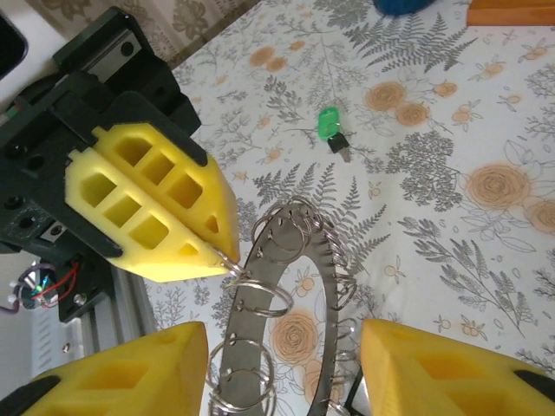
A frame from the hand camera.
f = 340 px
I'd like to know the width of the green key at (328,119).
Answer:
24 millimetres.
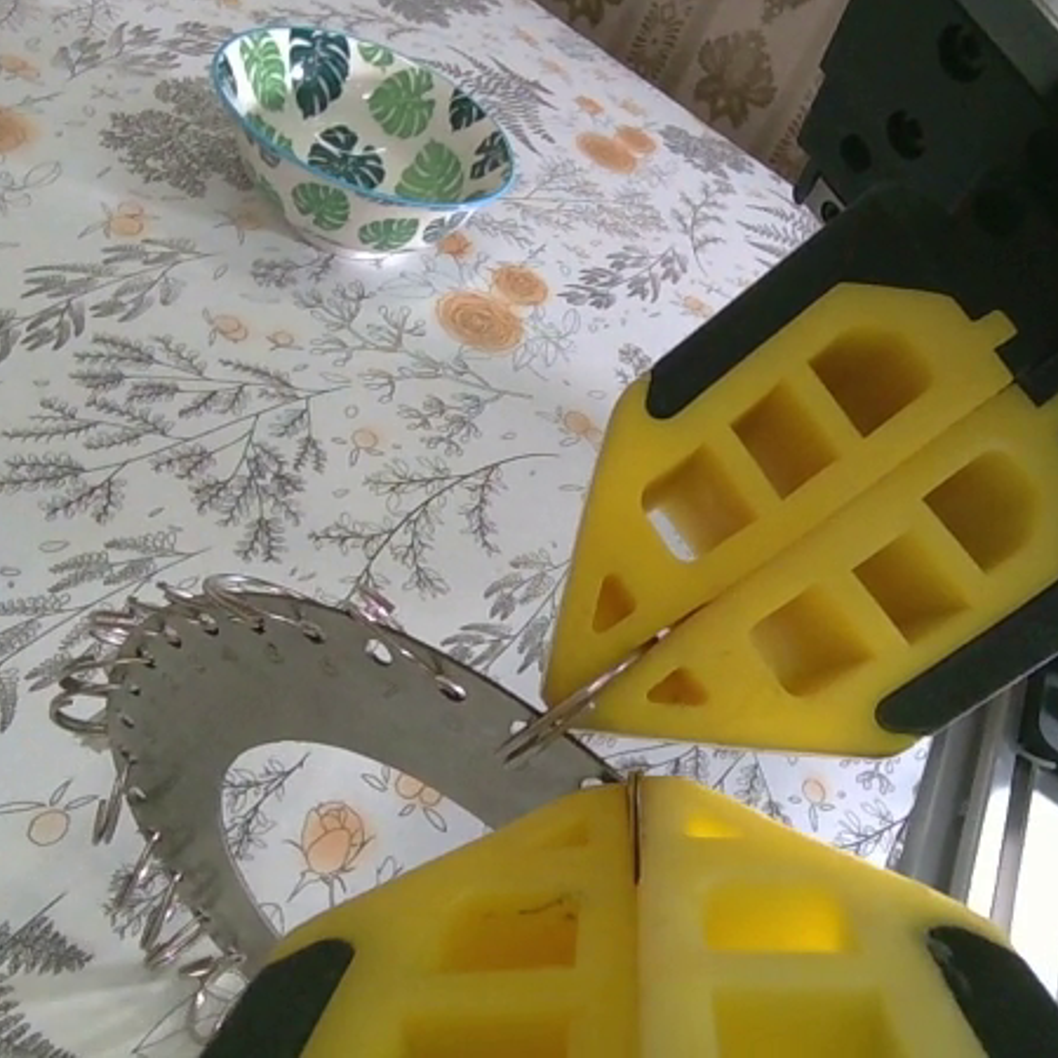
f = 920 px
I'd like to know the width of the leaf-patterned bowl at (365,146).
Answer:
119 millimetres.
